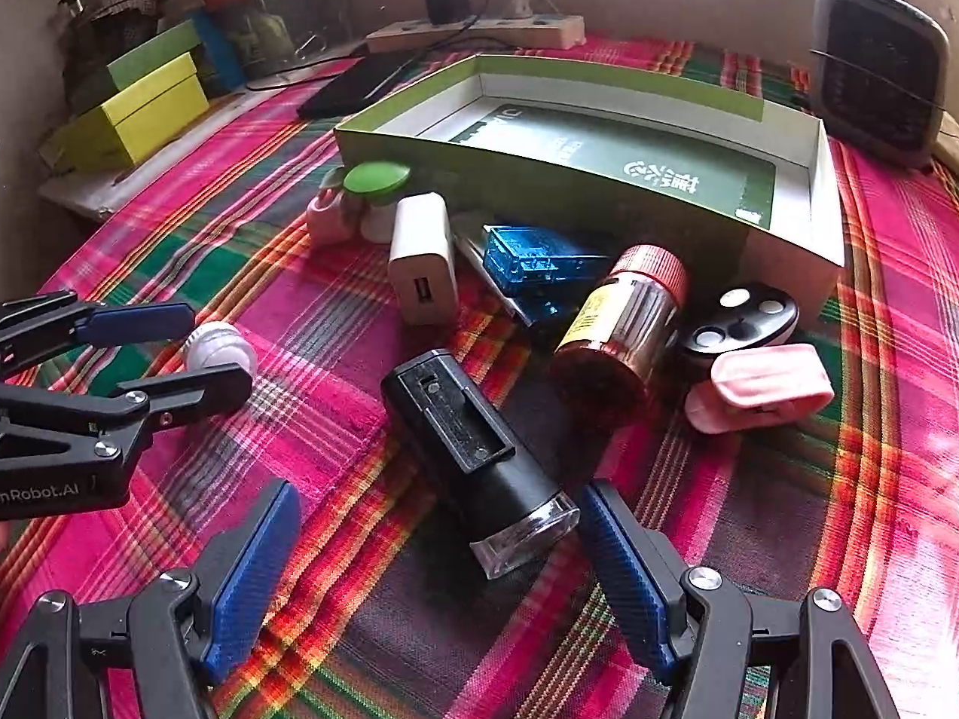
Would the white charger at pixel x=422, y=255 make it through a 0.4 in-wide passage? -> no
real length of the white charger at pixel x=422, y=255? No need to be exact. -> About 2 in.
What distance separates the white charger at pixel x=422, y=255 from the camera? No need to be exact. -> Estimated at 6 in.
Which is at less depth: the green box at pixel x=724, y=178 or the pink clip at pixel x=770, y=385? -> Pretty sure it's the pink clip.
